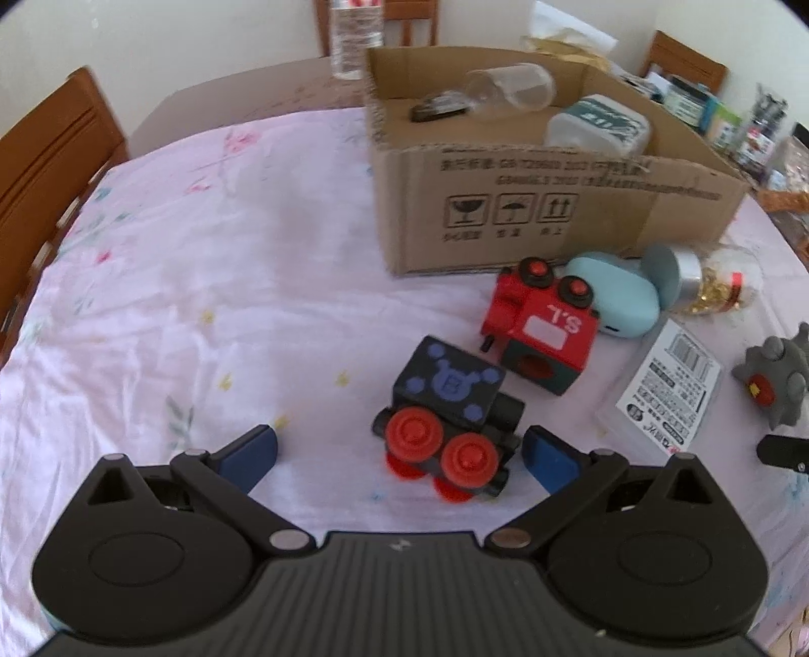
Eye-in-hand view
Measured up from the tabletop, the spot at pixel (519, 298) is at 0.9 inches.
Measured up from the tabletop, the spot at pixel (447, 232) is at 1.2 inches.
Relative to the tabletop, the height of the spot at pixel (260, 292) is 0.0 inches.
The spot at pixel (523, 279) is 1.0 inches above the tabletop.
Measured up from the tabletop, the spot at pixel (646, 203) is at 2.0 inches.
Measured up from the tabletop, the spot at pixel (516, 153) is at 2.9 inches.
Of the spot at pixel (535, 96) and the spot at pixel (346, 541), the spot at pixel (535, 96) is lower.
